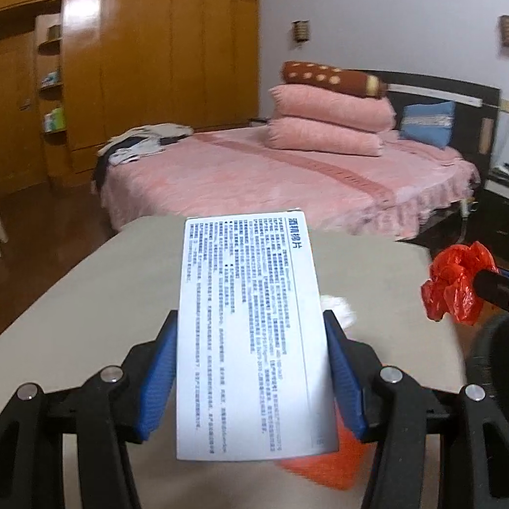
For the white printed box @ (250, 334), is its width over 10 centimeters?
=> No
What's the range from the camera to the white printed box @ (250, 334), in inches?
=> 4.0 inches
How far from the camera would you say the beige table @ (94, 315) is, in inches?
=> 13.8 inches
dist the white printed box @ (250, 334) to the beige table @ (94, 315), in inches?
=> 13.0 inches
